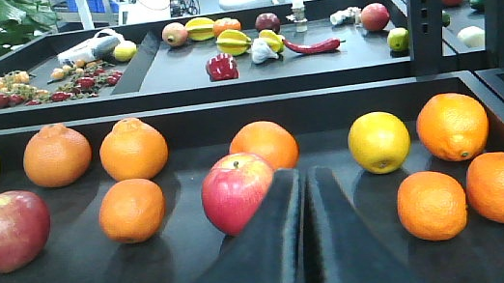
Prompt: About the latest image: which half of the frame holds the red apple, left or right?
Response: left

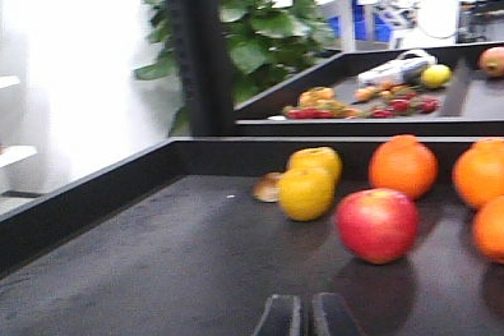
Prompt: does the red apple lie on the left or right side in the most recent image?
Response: right

